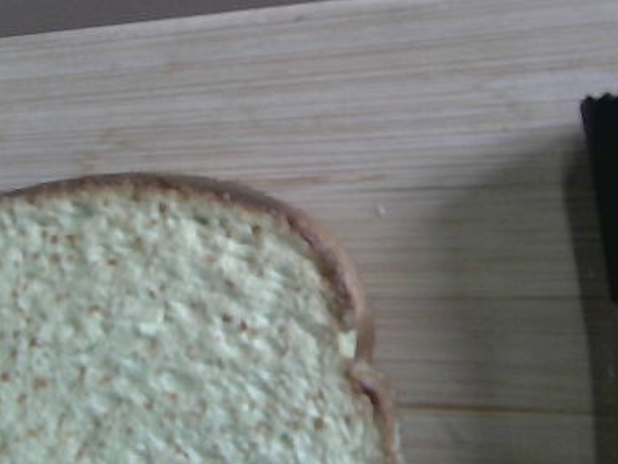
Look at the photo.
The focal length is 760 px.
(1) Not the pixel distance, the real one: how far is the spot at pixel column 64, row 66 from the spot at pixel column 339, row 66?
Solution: 68 mm
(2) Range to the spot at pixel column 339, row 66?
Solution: 162 mm
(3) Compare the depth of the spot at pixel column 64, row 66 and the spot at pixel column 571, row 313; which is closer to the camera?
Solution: the spot at pixel column 571, row 313
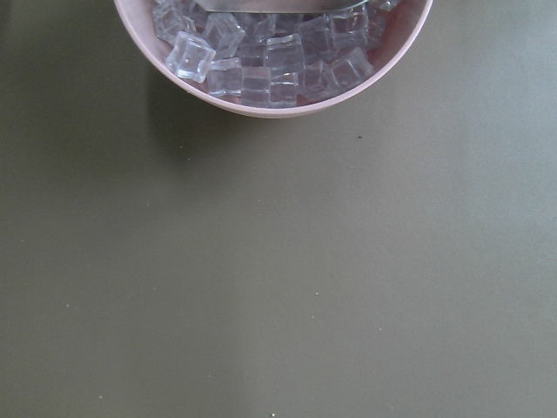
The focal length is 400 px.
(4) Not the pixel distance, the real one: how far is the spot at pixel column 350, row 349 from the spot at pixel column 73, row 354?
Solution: 223 mm
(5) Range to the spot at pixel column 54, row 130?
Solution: 328 mm
